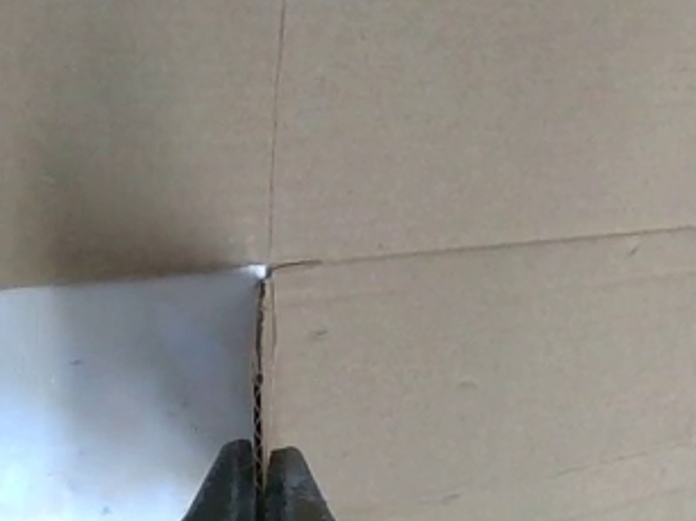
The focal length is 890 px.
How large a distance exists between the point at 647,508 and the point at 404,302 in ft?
0.38

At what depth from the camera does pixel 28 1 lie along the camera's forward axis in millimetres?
131

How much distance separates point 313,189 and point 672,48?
8.8 centimetres

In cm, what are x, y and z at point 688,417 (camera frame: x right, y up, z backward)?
(9.2, -4.3, -24.5)

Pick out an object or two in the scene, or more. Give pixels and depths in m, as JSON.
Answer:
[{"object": "paper box", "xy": [552, 84], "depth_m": 0.187}]

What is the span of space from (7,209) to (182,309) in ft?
0.12

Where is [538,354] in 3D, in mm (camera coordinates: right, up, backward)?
(44, -22, -209)

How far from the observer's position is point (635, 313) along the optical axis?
22.1cm

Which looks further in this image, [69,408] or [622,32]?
[622,32]

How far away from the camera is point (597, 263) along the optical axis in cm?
20.9

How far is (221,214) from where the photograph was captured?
15.8cm

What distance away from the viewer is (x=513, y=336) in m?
0.20

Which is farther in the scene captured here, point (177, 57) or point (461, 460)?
point (461, 460)

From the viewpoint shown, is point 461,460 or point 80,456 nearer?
point 80,456

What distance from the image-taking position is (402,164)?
0.17m

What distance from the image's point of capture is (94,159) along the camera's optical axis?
0.470 ft

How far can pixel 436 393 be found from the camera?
0.20m

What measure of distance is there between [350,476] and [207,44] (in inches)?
3.81
